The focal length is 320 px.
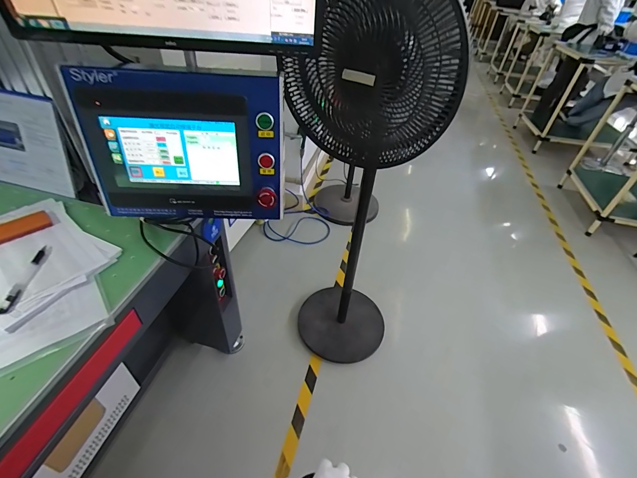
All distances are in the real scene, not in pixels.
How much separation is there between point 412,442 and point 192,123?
44.92 inches

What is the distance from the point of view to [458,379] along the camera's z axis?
3.851 feet

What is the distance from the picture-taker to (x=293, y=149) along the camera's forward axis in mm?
1600

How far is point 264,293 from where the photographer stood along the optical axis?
1.565 metres

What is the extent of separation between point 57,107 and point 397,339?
49.92 inches

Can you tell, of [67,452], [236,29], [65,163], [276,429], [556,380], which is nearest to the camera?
[236,29]

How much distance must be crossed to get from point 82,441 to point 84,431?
2.8cm

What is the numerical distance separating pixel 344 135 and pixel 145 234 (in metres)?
0.486

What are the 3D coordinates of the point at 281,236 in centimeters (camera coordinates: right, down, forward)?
(-20.9, -1.5, 178.8)

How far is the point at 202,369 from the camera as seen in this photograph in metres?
1.213

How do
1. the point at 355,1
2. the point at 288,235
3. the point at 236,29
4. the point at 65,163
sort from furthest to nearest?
the point at 288,235 > the point at 65,163 > the point at 355,1 > the point at 236,29

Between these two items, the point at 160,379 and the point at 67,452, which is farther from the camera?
the point at 160,379

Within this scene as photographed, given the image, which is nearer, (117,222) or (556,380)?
(117,222)

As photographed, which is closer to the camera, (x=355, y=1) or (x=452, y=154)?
(x=355, y=1)

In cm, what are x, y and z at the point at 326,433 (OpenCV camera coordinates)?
(2.5, 65.6, 107.7)

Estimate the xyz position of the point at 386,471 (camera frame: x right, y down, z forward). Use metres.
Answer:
(0.213, 0.730, 1.002)

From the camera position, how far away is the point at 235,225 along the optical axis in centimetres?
149.6

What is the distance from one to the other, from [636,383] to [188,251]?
68.37 inches

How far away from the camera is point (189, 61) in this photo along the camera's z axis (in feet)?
1.849

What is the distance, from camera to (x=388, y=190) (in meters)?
1.908

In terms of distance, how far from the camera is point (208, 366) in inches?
48.09

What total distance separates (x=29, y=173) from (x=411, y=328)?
1.340 metres

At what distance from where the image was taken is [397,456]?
102.8cm
